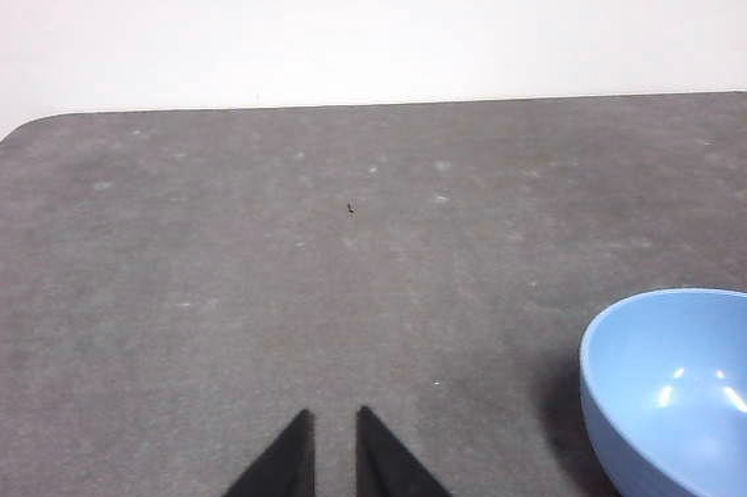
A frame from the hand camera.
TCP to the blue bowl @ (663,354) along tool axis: 5.8 in
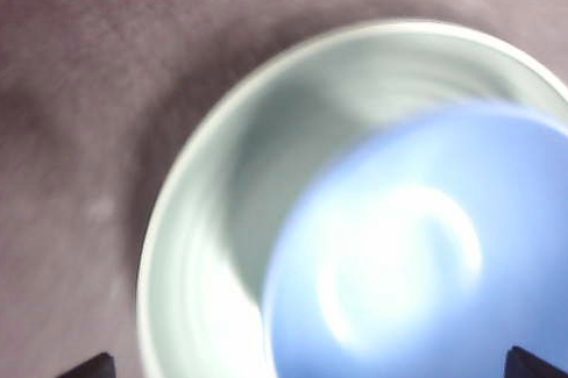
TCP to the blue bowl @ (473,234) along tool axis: 4.0 in
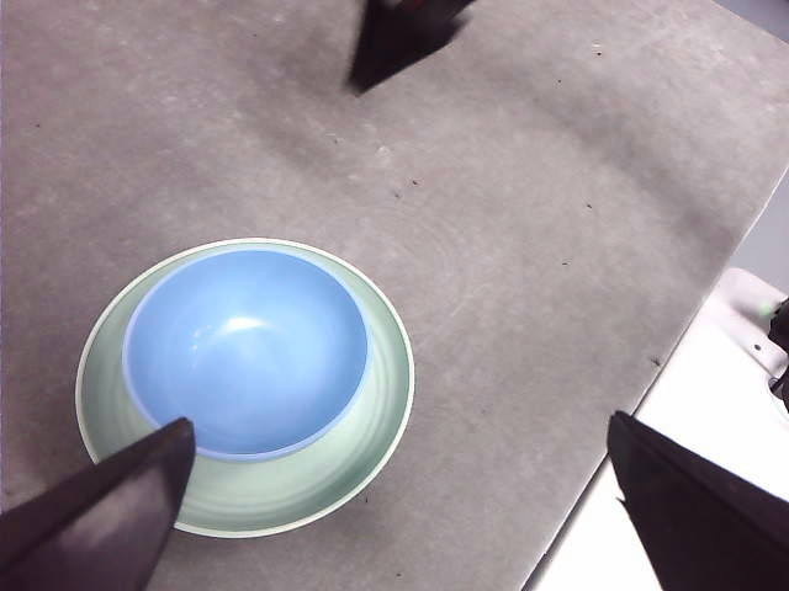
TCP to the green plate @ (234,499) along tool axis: 6.0 in
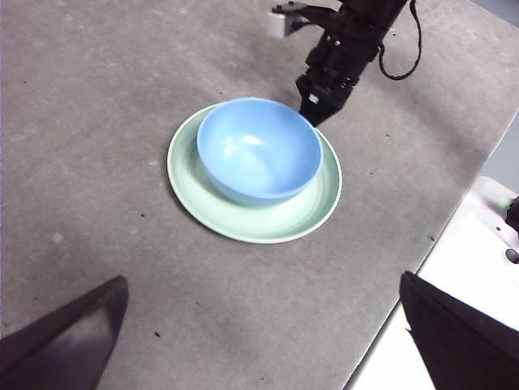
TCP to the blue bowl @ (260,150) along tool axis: 13.4 in
